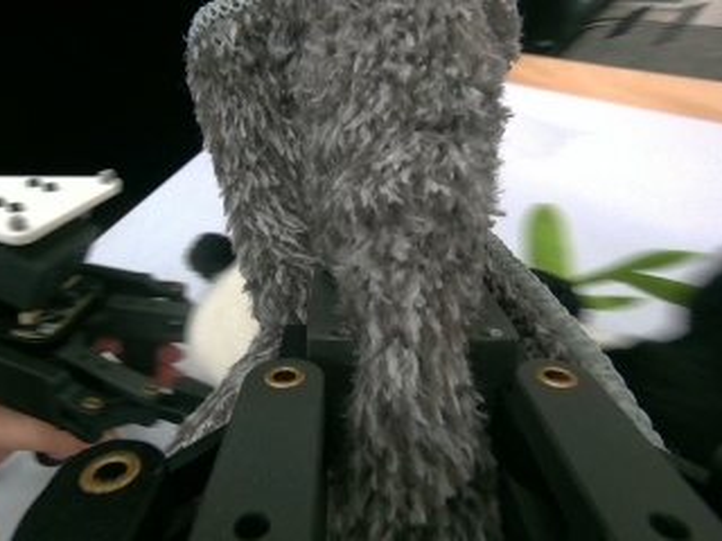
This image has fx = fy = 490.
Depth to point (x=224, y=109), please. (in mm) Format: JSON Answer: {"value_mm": 97}
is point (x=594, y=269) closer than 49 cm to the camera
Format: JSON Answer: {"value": true}
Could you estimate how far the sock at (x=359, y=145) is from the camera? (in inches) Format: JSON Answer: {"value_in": 3.2}
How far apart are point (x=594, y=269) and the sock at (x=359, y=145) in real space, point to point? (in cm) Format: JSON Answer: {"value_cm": 24.5}
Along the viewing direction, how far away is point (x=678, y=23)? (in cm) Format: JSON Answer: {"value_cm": 139.6}
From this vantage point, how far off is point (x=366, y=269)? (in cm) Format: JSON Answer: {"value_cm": 7.7}
